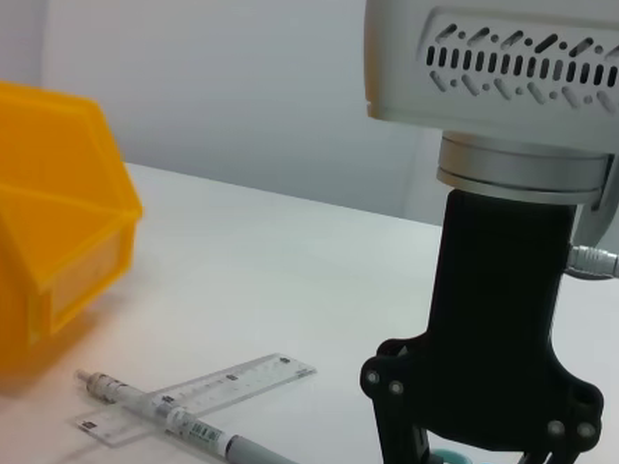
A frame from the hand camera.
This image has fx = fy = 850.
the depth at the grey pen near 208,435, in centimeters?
around 38.4 centimeters
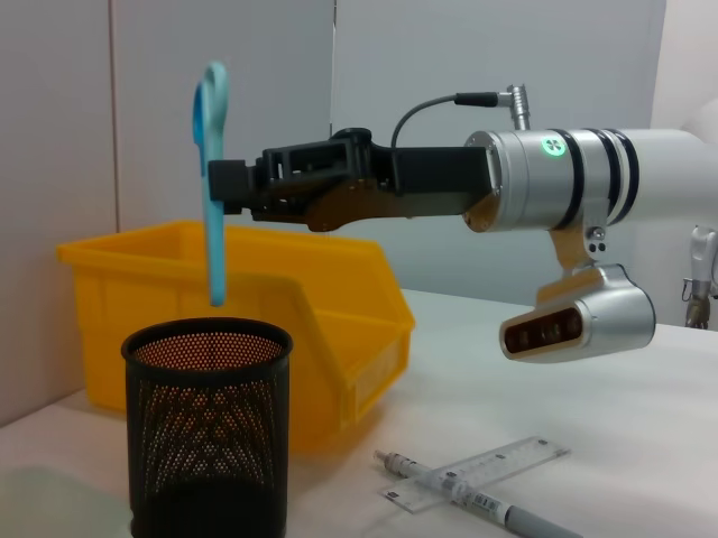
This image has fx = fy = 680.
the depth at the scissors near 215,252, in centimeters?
around 36.3 centimeters
